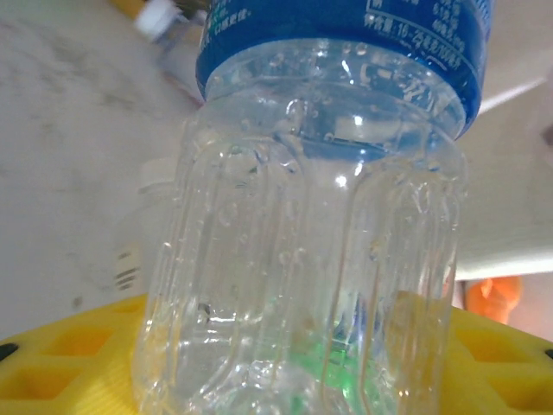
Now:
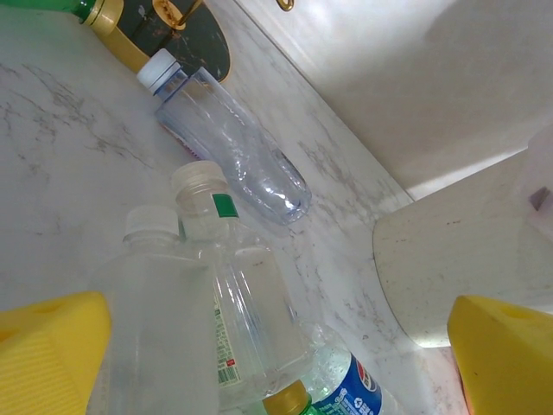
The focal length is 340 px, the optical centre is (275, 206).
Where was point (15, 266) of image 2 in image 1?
[46, 221]
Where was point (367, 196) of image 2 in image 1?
hidden
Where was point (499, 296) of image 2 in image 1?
[506, 231]
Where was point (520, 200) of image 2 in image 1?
[533, 135]
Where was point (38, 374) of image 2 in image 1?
on the gripper
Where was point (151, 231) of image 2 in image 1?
[166, 182]
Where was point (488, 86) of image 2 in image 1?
[511, 10]
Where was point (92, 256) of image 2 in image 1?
[113, 208]
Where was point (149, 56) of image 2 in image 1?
[146, 2]
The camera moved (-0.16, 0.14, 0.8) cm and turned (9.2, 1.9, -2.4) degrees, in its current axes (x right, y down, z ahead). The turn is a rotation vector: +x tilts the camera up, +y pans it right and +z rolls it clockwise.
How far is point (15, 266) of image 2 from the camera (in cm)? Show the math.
In image 1: (46, 221)
Lens distortion: small
Without the rotation = (46, 221) rotated by (-9.2, -1.9, 2.4) degrees = (23, 267)
Parallax in x = 23 - 15 = 8 px, too small to triangulate
Depth: about 17.0 cm
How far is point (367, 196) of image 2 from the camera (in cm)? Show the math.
In image 1: hidden, so can't triangulate
Depth: about 58.2 cm
